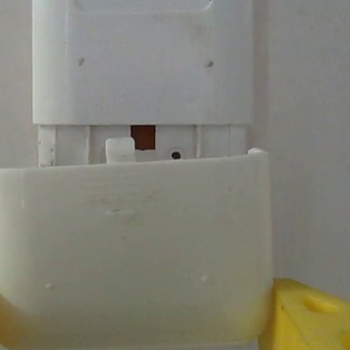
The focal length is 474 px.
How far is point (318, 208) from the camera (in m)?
0.125
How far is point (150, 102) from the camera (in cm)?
10.8
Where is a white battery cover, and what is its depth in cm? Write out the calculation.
Position in the image: (125, 248)
Opposite edges: (121, 164), (134, 348)
Size in the image = sqrt((134 - 121)^2 + (348 - 164)^2) = 184 px
Physical size ≈ 3.3 cm
Depth = focal length * physical size / size in the image = 474 * 3.3 / 184 = 8.5 cm
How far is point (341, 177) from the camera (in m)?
0.125
